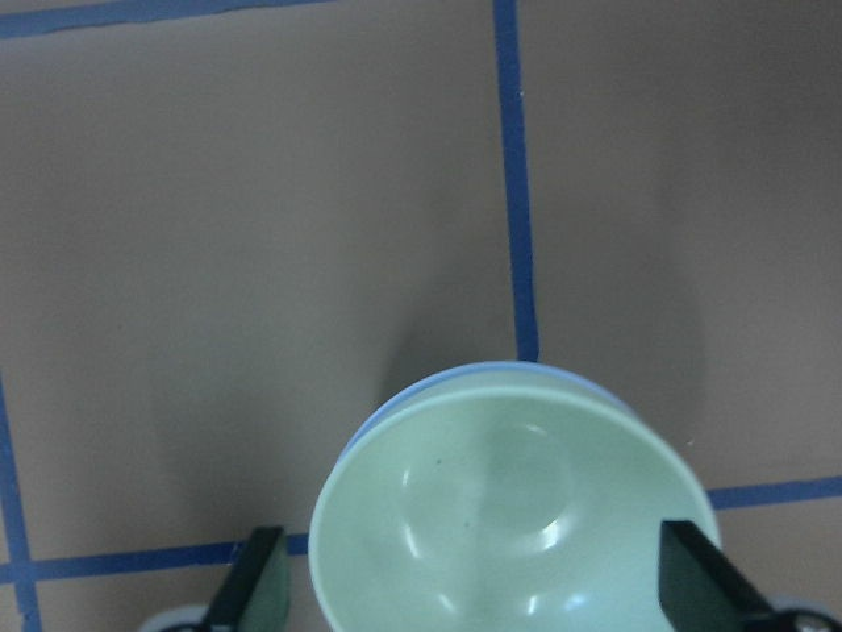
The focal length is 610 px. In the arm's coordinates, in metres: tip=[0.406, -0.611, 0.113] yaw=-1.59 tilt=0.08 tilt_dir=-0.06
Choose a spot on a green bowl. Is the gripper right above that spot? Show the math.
Green bowl: at (501, 499)
Where the gripper would land: (451, 442)
Offset right in the picture ≈ 0.022 m
Offset up in the picture ≈ -0.028 m
Picture right, in the arm's axes = (cos(yaw), sin(yaw)) = (cos(-1.59), sin(-1.59)) = (-0.019, -1.000)
Picture up, in the arm's axes = (-sin(yaw), cos(yaw)) = (1.000, -0.019)
Move = offset right × picture right + offset up × picture up = 0.022 × (-0.019, -1.000) + (-0.028) × (1.000, -0.019) = (-0.028, -0.021) m
Target = tip + move = (0.406, -0.611) + (-0.028, -0.021) = (0.378, -0.632) m
Distance to move = √((-0.028)² + (-0.021)²) = 0.035 m
Lined up (within 0.02 m)? 0.035 ≥ 0.02, so no
